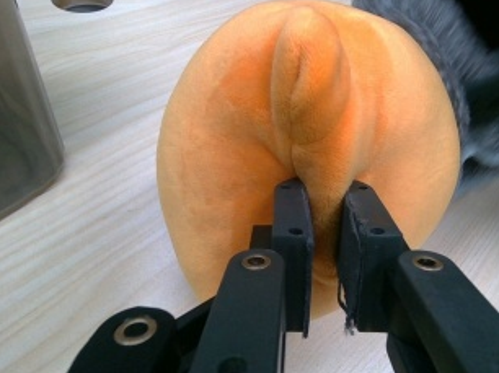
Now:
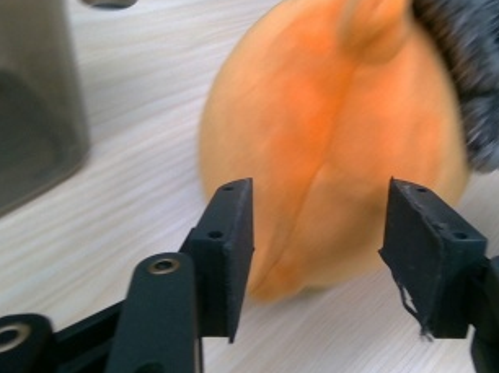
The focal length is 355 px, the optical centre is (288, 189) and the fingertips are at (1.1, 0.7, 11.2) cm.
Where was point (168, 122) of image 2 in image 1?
[145, 130]
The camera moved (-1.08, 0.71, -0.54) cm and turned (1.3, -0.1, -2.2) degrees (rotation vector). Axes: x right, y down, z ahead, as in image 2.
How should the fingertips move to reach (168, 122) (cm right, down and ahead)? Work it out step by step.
Match in image 1: (145, 130)
Lens distortion: small
Without the rotation = (145, 130) rotated by (-1.3, 0.1, 2.2) degrees = (148, 133)
Shift in x = 148 − 168 = -20 px
Pixels from centre = 148 − 288 = -140 px
Depth = (focal length × move right − pixels from centre × move ahead) ÷ shift = (355 × (-1.08) − (-140) × (-0.54)) ÷ (-20) = (-383.4 − 75.6) ÷ (-20) = -459 ÷ (-20) = 22.9 cm
Right of the camera = (x − centre x) × depth ÷ focal length = (168 − 288) × 22.9 ÷ 355 = -7.7 cm
Down from the camera = (y − centre y) × depth ÷ focal length = (122 − 189) × 22.9 ÷ 355 = -4.3 cm
From the fingertips = (right, down, depth) − fingertips = (-7.7, -4.3, 22.9) − (1.1, 0.7, 11.2) = (-8.8, -5.0, 11.7) cm
Would closing now pinch that exact spot? no
